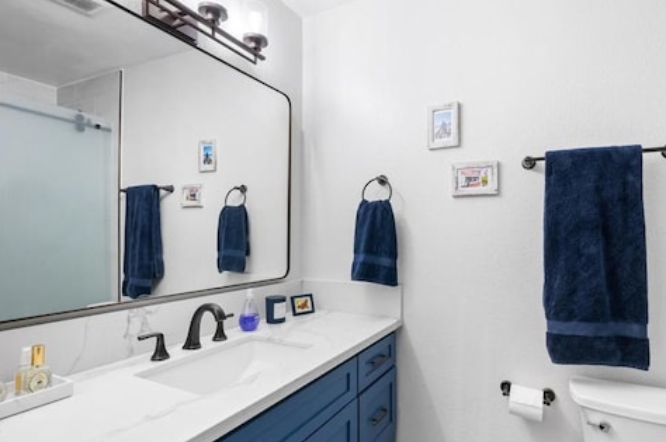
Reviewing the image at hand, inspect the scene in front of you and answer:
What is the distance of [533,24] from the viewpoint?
137cm

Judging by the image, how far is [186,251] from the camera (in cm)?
144

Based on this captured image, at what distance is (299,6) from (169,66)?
884mm

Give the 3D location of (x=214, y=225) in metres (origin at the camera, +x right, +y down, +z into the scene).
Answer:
(-0.47, 0.02, 1.54)

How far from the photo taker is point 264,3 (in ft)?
5.85

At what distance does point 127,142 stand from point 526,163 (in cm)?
141

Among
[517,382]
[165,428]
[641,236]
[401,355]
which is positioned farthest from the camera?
[401,355]

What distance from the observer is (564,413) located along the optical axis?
4.09 feet

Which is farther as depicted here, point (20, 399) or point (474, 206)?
point (474, 206)

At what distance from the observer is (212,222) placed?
153 cm

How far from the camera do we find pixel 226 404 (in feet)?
2.83

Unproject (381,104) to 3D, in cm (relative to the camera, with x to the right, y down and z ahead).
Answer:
(24, -56, 172)

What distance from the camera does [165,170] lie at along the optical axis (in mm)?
1368

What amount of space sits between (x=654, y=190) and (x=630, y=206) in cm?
15

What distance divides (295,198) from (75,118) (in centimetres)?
99

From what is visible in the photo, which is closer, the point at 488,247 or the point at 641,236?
the point at 641,236

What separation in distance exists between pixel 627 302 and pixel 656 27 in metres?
0.96

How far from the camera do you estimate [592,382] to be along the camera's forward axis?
113 centimetres

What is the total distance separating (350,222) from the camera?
1810mm

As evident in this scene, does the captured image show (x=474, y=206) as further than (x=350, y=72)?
No

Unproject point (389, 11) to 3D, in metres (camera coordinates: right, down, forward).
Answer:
(0.28, -1.00, 1.72)

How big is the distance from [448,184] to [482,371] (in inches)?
31.7

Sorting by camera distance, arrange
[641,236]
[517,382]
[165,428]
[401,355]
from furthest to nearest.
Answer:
1. [401,355]
2. [517,382]
3. [641,236]
4. [165,428]
